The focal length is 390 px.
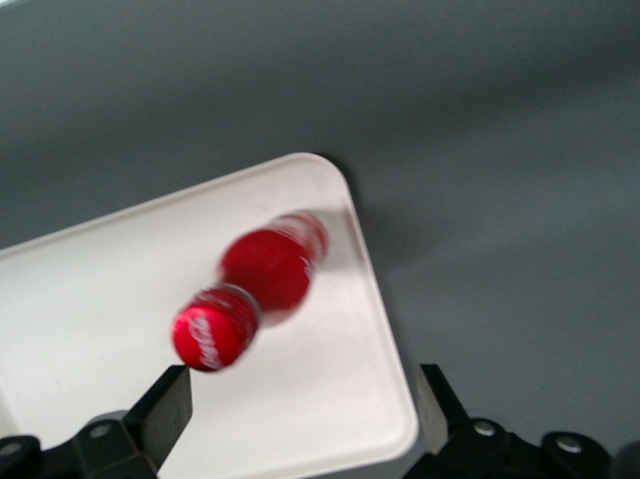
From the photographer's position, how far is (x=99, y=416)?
350 millimetres

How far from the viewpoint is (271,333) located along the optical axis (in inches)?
12.71

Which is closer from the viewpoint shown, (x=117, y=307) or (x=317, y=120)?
(x=317, y=120)

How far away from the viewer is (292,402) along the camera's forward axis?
33.1 cm

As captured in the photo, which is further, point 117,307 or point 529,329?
point 117,307

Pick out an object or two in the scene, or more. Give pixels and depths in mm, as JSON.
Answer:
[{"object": "cream tray", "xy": [109, 300], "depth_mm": 331}, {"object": "coke bottle", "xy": [263, 284], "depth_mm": 174}]

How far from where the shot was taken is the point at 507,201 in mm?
291

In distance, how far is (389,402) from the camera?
32.3cm

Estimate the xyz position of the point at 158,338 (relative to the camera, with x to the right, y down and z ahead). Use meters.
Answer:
(-0.138, 0.085, 0.332)

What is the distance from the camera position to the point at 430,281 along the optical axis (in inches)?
12.06

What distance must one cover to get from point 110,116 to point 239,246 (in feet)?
0.647

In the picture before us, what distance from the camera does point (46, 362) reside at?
346 millimetres

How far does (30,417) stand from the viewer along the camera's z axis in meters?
0.357

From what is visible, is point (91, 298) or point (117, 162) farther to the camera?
point (91, 298)

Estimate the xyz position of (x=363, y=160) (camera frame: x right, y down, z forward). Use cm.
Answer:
(3.3, -6.0, 29.6)

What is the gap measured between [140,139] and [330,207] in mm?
160

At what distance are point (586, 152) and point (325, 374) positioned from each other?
10.44 inches

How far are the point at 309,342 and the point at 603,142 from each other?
10.65 inches
